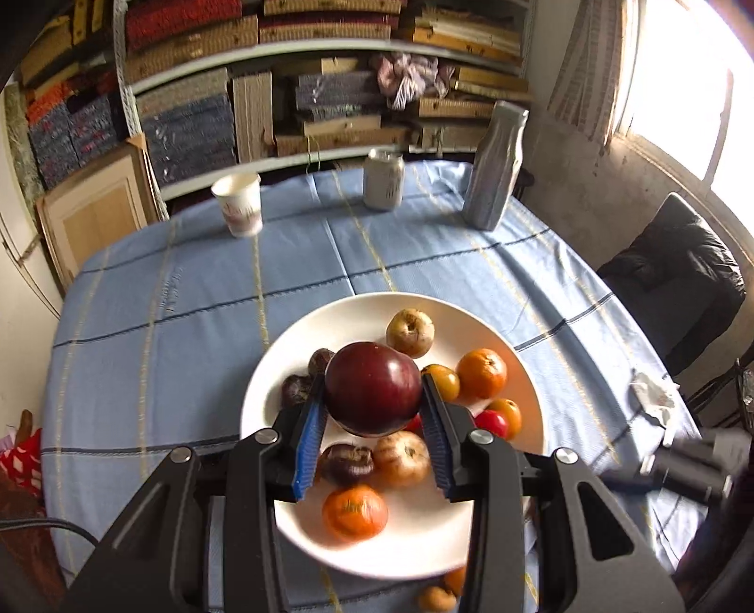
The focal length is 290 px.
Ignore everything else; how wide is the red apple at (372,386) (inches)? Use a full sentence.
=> The red apple at (372,386) has a width of 1.4 in.
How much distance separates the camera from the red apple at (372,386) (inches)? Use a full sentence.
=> The camera sees the red apple at (372,386) at a depth of 3.8 in.
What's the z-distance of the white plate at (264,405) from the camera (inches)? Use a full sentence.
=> The camera is separated from the white plate at (264,405) by 8.6 in.
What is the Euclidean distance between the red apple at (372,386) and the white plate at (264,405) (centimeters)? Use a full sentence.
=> Going straight from the red apple at (372,386) to the white plate at (264,405) covers 15.8 cm.
